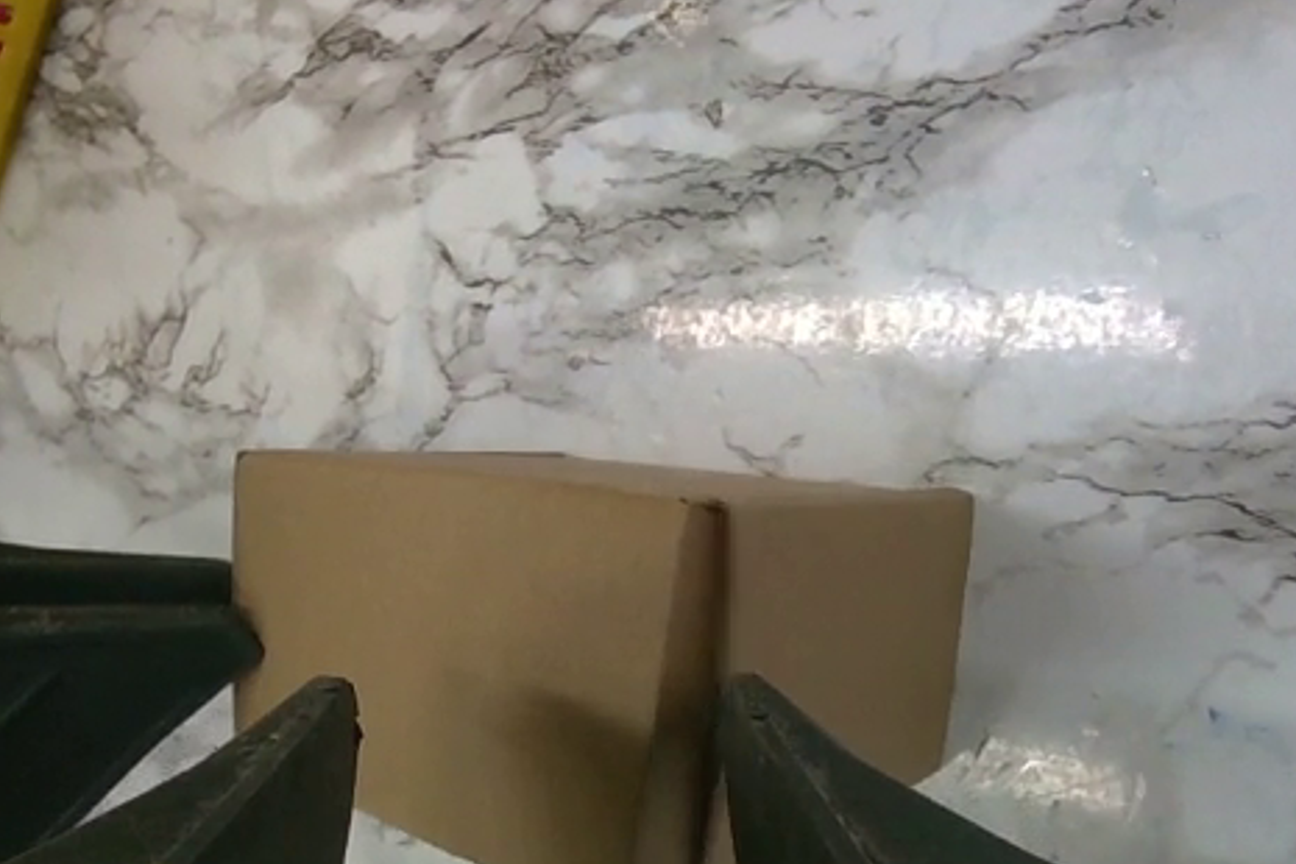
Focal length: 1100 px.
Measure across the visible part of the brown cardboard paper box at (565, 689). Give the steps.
True size ≈ 13.6 cm
Edges: (265, 663), (942, 722)
Apparent size = sqrt((942 - 265)^2 + (722 - 663)^2) = 680 px
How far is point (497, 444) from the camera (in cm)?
30.7
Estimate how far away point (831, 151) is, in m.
0.24
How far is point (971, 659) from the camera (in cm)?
23.0
